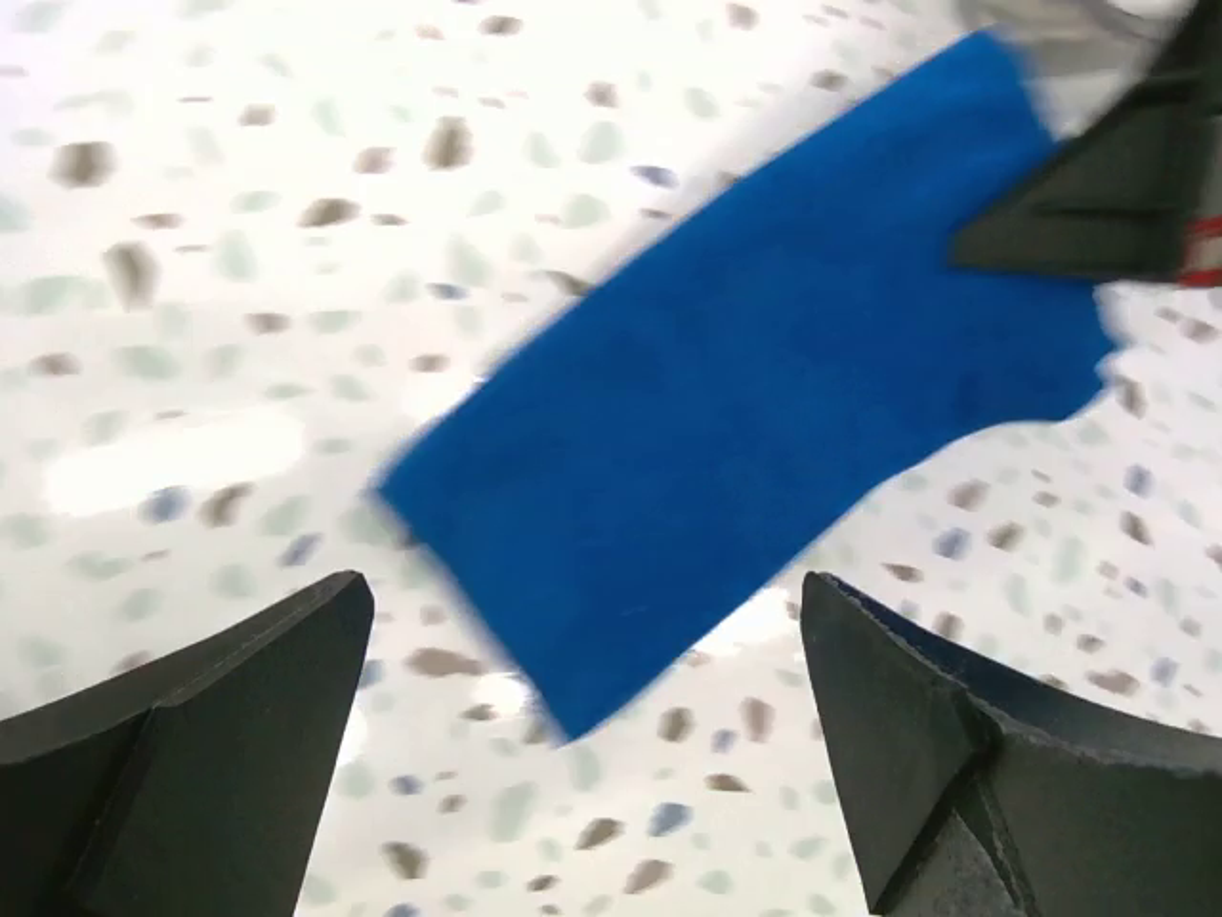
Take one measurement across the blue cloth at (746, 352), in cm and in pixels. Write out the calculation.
Actual size ≈ 14.4 cm
Endpoints: (669, 235), (849, 509)
Size in pixels = √((849 − 669)² + (509 − 235)²) = 328 px
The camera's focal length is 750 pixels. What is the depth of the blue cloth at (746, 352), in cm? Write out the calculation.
Depth = focal length × actual size / size in pixels = 750 × 14.4 / 328 = 32.9 cm
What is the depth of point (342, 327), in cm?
30.7
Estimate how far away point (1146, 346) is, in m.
0.402
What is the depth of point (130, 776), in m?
0.075
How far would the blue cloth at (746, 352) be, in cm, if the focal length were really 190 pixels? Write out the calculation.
Depth = focal length × actual size / size in pixels = 190 × 14.4 / 328 = 8.3 cm
